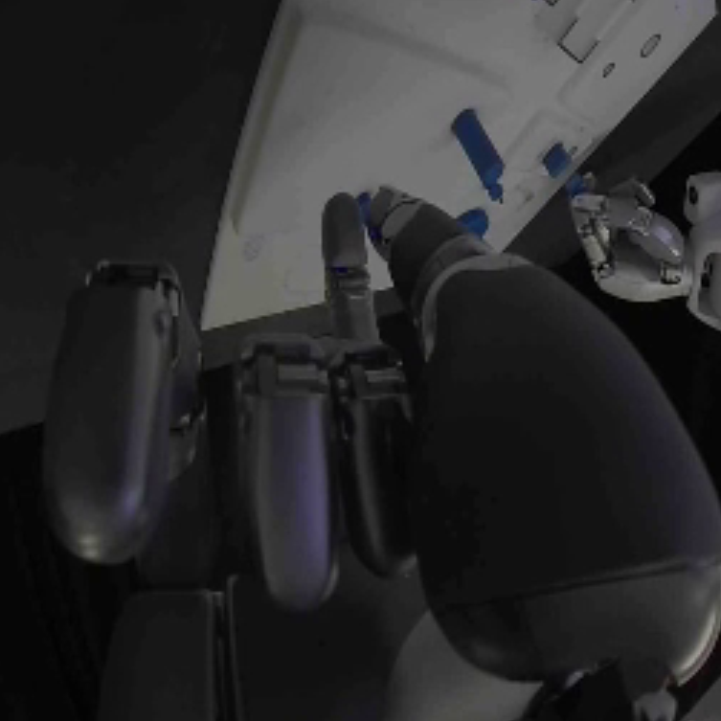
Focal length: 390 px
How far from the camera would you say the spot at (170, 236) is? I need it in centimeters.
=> 20.7 centimeters
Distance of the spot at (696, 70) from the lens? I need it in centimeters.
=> 28.8 centimeters
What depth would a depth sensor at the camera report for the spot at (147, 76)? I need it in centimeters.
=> 12.9 centimeters
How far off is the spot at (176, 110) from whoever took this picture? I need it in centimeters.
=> 14.8 centimeters
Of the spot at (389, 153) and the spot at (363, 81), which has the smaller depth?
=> the spot at (363, 81)
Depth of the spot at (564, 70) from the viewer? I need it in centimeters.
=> 21.4 centimeters
